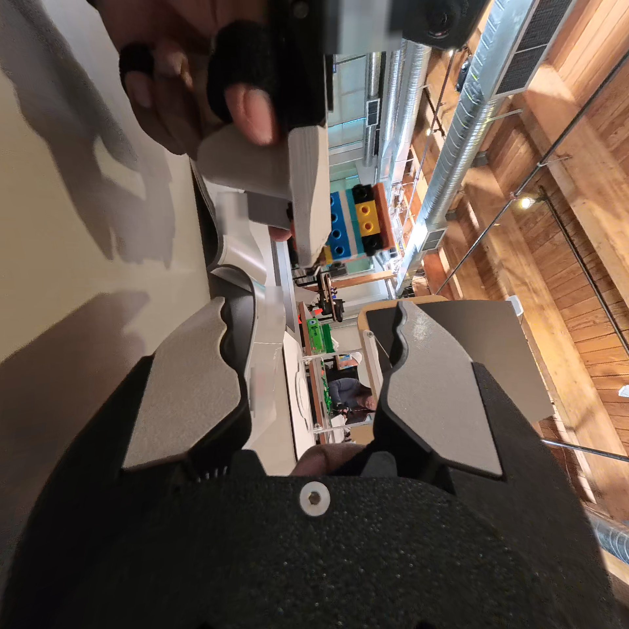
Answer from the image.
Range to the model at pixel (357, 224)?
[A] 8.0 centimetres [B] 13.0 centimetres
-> B
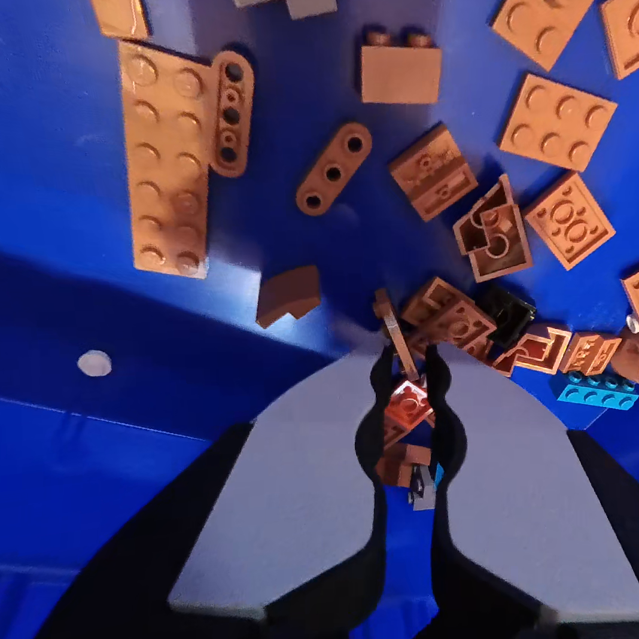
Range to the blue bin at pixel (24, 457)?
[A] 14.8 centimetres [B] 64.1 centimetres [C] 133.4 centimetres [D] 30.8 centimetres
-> A
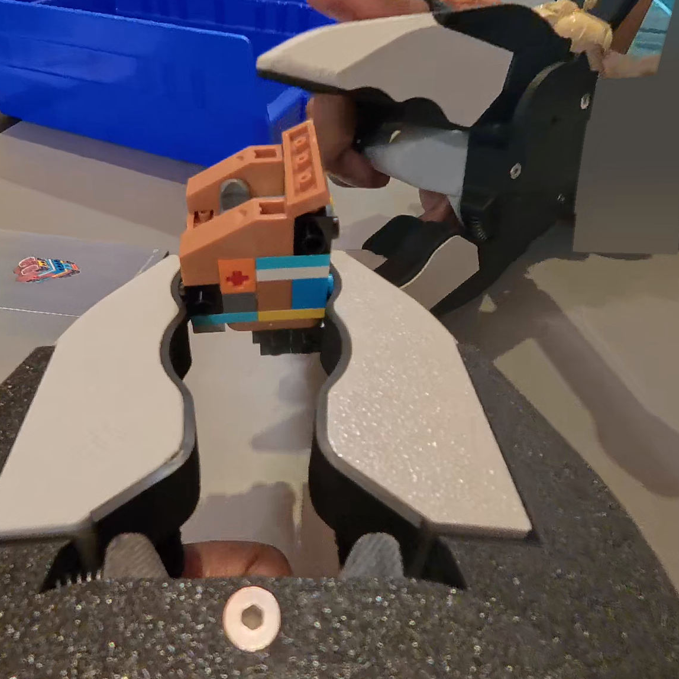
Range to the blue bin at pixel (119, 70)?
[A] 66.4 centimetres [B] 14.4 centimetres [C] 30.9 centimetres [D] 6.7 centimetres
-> C
